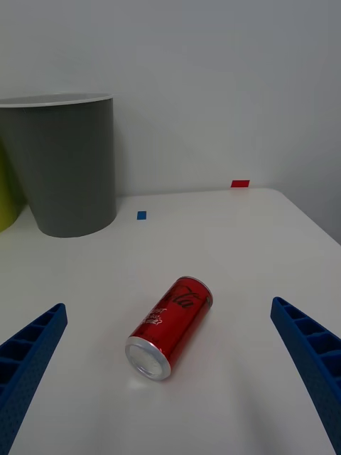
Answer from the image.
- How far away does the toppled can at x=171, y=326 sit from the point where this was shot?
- Approximately 27.3cm.
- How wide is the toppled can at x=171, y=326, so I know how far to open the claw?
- I'd say 4.7cm.
